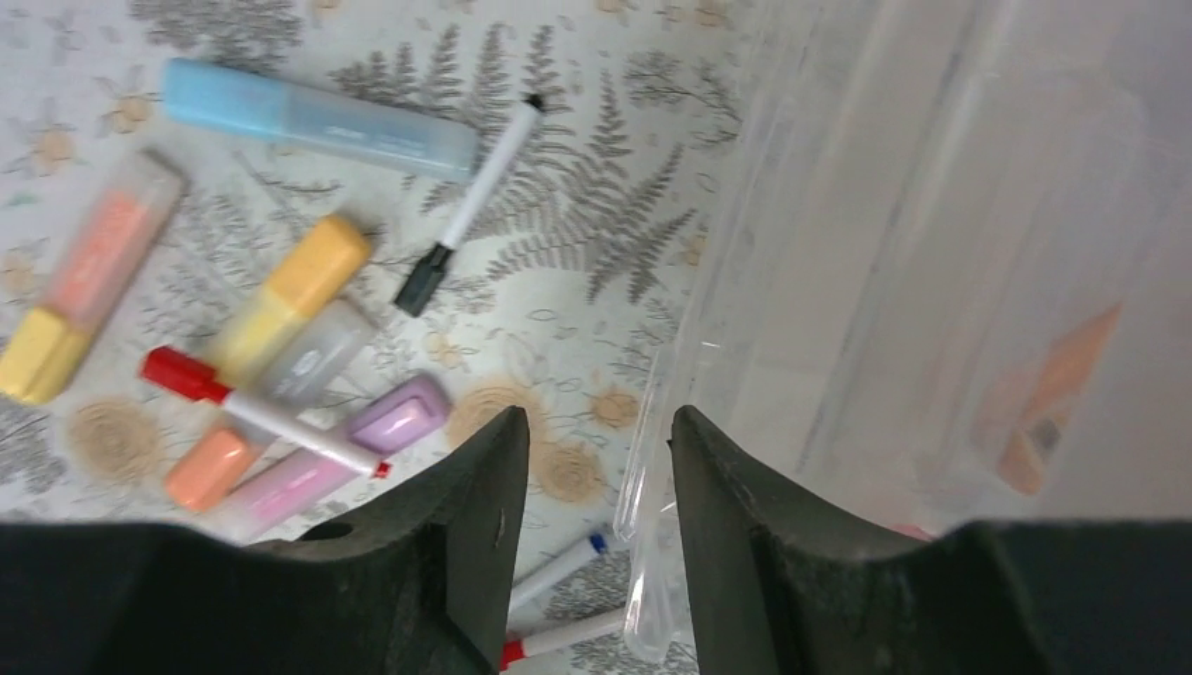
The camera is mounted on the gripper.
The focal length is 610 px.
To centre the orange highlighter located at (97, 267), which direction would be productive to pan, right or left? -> left
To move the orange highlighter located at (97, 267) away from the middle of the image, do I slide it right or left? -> left
